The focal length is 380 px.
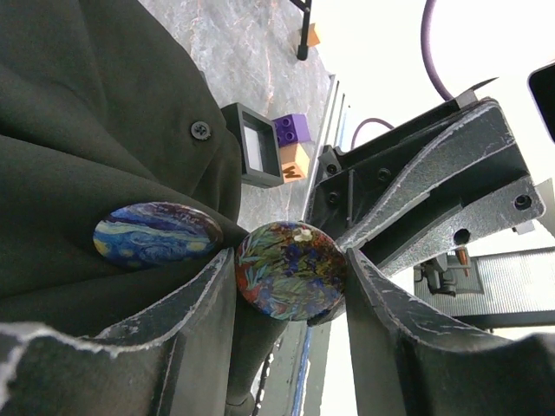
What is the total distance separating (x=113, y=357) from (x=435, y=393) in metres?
0.045

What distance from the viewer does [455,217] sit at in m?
0.168

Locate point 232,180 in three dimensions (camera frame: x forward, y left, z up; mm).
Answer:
(264, 31, 19)

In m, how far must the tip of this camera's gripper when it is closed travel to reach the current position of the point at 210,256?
0.042

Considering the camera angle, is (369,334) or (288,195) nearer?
(369,334)

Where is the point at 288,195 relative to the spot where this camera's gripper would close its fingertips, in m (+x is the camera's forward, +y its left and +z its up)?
(0.293, -0.007, 0.034)

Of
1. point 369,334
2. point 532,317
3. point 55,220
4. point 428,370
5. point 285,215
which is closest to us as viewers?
point 428,370

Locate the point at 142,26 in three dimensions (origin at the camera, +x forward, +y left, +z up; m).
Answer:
(0.225, 0.080, 0.108)

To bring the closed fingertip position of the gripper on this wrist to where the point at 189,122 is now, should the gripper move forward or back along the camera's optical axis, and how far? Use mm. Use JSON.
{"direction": "forward", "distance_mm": 90}

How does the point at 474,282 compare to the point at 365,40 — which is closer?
the point at 365,40

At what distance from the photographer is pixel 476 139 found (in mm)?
165

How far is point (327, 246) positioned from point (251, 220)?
0.753 feet

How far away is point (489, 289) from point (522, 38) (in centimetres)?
380.4

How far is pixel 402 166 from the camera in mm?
190

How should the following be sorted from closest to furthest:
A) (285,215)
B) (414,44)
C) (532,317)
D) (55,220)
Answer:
(55,220) → (285,215) → (414,44) → (532,317)

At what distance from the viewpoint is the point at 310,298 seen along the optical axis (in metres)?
0.140

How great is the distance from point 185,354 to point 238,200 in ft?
0.677

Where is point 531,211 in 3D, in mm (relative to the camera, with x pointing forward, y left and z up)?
(168, -119, -2)

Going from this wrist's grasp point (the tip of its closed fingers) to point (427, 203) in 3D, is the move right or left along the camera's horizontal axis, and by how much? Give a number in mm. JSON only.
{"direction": "right", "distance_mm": 68}

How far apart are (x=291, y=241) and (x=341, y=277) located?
0.024 meters

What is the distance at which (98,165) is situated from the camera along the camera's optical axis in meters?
0.171

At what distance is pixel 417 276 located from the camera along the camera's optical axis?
3478 mm

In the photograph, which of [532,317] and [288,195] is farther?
[532,317]

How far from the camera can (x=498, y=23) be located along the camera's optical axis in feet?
1.916

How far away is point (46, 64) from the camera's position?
0.177 m

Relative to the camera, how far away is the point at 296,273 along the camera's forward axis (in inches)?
5.41
